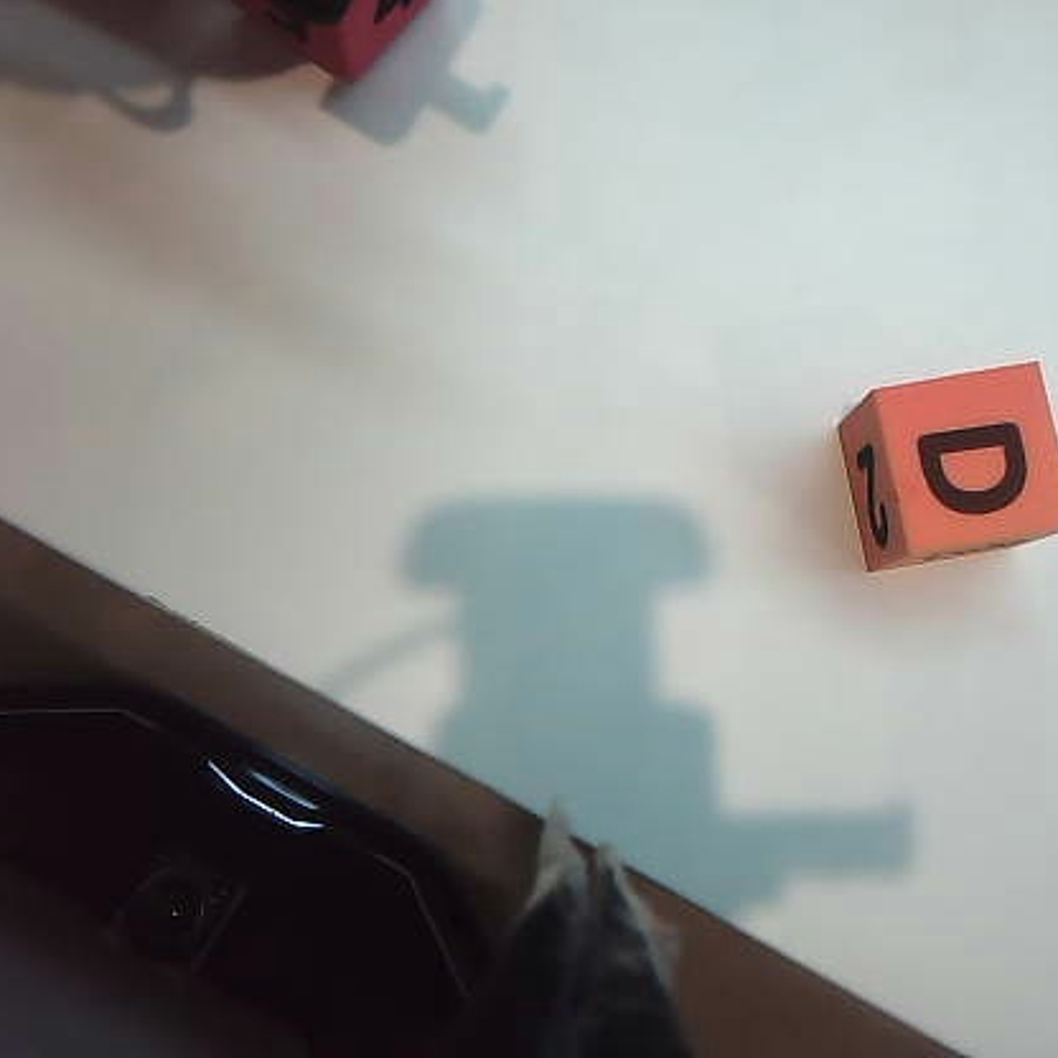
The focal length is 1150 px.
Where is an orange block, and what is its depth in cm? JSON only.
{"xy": [952, 461], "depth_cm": 33.4}
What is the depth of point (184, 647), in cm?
104.0
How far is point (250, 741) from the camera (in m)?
1.03
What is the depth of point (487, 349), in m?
0.38
